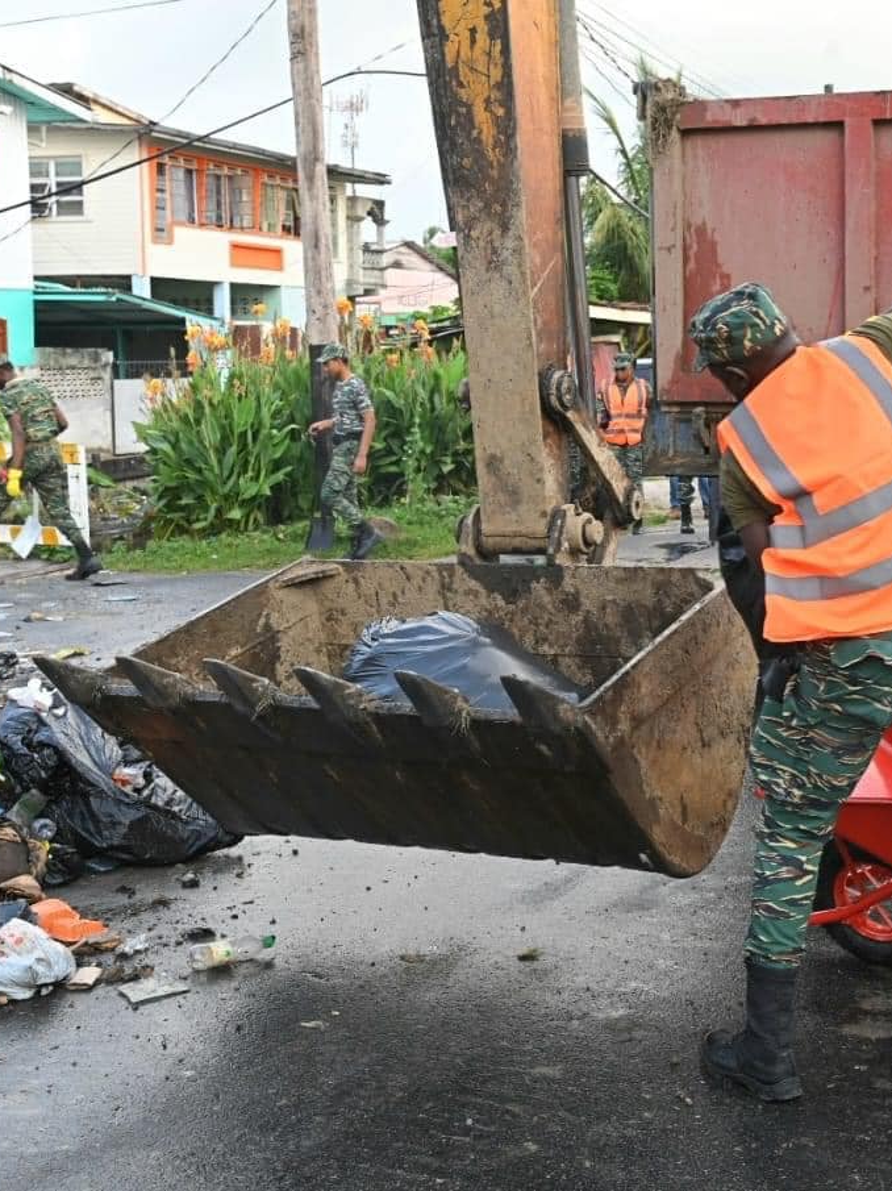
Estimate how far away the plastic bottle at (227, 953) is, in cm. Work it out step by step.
Edges: (189, 954), (275, 947)
True size: about 23.7 cm
Size in the image = sqrt((275 - 189)^2 + (954 - 947)^2) = 86 px
Focal length: about 1650 px
Depth = focal length * true size / size in the image = 1650 * 23.7 / 86 = 454.7 cm
